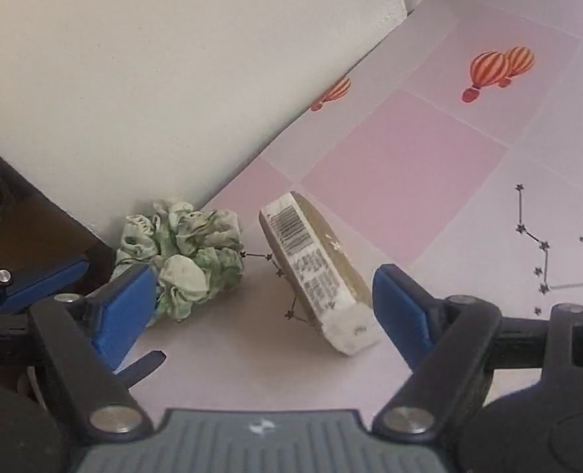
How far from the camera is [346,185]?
0.311 meters

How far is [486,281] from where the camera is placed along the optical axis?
25.3 cm

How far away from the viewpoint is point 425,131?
0.307m

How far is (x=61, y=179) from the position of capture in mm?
267

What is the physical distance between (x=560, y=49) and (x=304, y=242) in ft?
0.733

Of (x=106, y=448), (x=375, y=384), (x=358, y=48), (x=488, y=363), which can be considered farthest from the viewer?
(x=358, y=48)

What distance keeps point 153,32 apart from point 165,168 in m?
0.095

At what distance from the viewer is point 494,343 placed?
0.282 feet

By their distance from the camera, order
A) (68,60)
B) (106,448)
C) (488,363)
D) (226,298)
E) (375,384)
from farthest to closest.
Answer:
(226,298), (375,384), (68,60), (488,363), (106,448)

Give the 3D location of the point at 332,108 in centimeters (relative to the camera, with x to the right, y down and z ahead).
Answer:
(2.9, -9.0, 34.1)

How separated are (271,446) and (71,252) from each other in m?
0.421

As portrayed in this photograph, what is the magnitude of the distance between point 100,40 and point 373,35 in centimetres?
20.5

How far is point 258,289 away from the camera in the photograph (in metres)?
0.299

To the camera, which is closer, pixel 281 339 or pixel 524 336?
pixel 524 336

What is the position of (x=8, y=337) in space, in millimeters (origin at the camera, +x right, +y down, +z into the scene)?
(-51, 20, 80)

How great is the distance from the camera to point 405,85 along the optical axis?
1.074 feet

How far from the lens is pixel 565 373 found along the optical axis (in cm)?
6.7

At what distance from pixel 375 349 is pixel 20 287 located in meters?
0.192

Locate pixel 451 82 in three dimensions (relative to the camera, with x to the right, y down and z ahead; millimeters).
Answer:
(110, -101, 313)

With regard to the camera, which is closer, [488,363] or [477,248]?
[488,363]

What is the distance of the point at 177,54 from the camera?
0.258m

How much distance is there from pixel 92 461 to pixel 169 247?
25.1 cm

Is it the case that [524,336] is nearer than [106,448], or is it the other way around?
[106,448]
